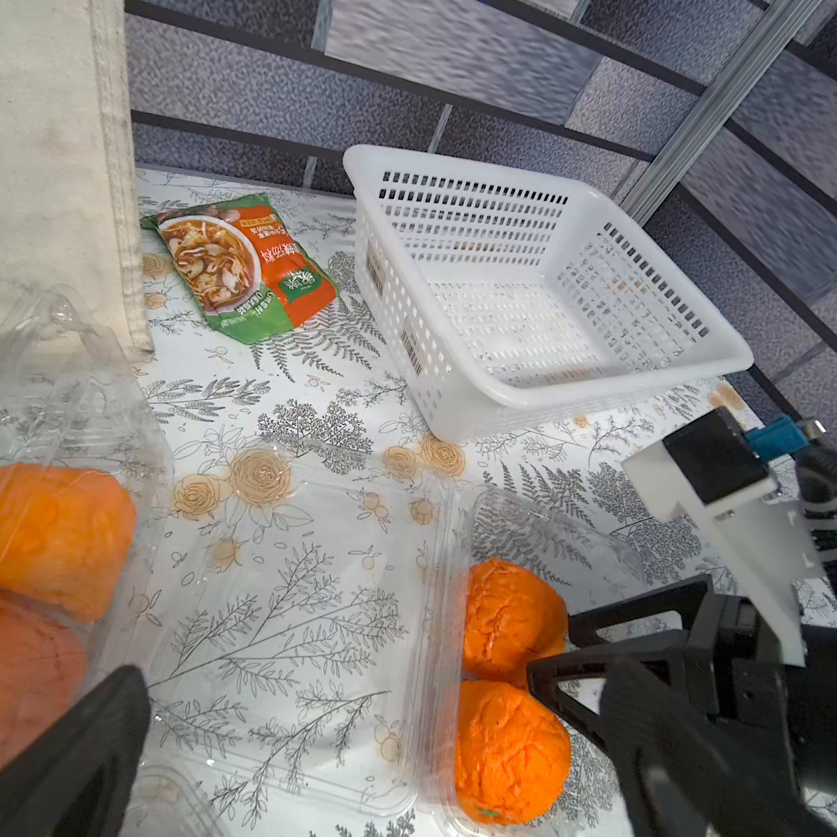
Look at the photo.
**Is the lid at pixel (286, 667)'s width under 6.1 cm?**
no

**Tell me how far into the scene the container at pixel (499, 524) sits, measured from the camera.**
Maybe 35.5 cm.

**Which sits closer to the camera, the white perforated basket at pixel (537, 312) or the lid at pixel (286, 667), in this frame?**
The lid is closest.

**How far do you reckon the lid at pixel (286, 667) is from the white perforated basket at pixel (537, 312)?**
Best guess: 44.3 cm.

